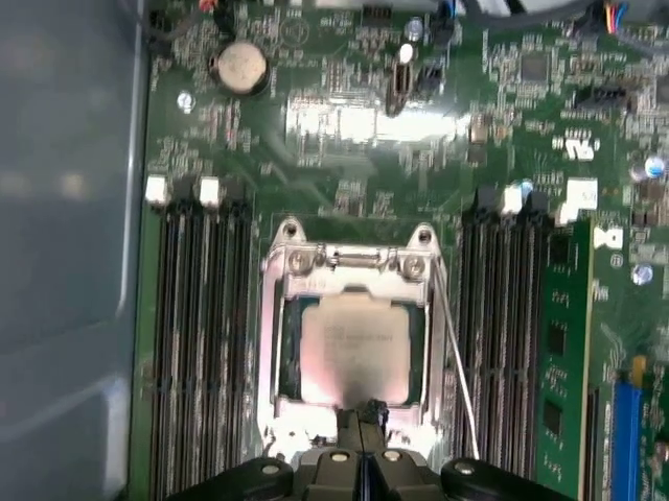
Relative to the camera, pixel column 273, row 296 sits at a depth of 7in.
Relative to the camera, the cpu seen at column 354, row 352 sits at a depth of 6in.
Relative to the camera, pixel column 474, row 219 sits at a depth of 6in.
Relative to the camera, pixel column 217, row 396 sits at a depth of 7in.
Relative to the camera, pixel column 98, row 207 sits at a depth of 6in.
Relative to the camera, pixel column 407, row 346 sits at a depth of 7in.
